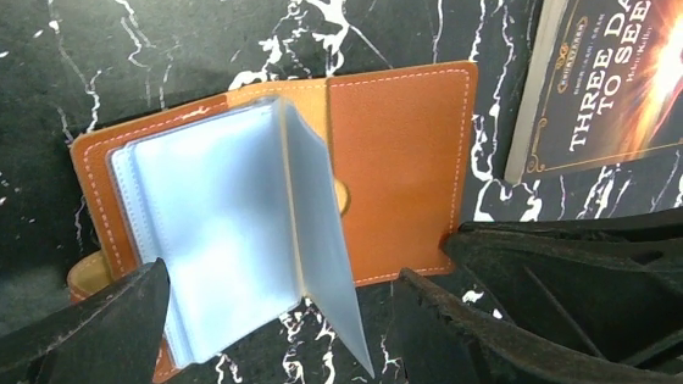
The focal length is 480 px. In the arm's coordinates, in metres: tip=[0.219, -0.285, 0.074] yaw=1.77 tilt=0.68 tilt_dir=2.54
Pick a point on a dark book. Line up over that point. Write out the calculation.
Dark book: pixel (600, 104)
Going straight down, the gripper lands at: (225, 227)
Gap right in the picture ≈ 0.248 m
Gap up in the picture ≈ 0.024 m
Picture right, in the arm's axes = (cos(yaw), sin(yaw)) = (cos(1.77), sin(1.77)) = (-0.198, 0.980)
Picture up, in the arm's axes = (-sin(yaw), cos(yaw)) = (-0.980, -0.198)
Move = gap right × picture right + gap up × picture up = 0.248 × (-0.198, 0.980) + 0.024 × (-0.980, -0.198) = (-0.073, 0.238) m
New position = tip + move = (0.219, -0.285) + (-0.073, 0.238) = (0.146, -0.047) m
Length of the move = √((-0.073)² + 0.238²) = 0.249 m
Lined up to begin with (within 0.02 m)? 0.249 ≥ 0.02, so no
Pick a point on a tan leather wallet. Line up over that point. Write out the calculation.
Tan leather wallet: pixel (394, 127)
Going straight down, the gripper lands at: (225, 227)
Gap right in the picture ≈ 0.070 m
Gap up in the picture ≈ 0.033 m
Picture right, in the arm's axes = (cos(yaw), sin(yaw)) = (cos(1.77), sin(1.77)) = (-0.198, 0.980)
Picture up, in the arm's axes = (-sin(yaw), cos(yaw)) = (-0.980, -0.198)
Move = gap right × picture right + gap up × picture up = 0.070 × (-0.198, 0.980) + 0.033 × (-0.980, -0.198) = (-0.046, 0.062) m
New position = tip + move = (0.219, -0.285) + (-0.046, 0.062) = (0.173, -0.223) m
Length of the move = √((-0.046)² + 0.062²) = 0.077 m
Lined up to begin with (within 0.02 m)? 0.077 ≥ 0.02, so no
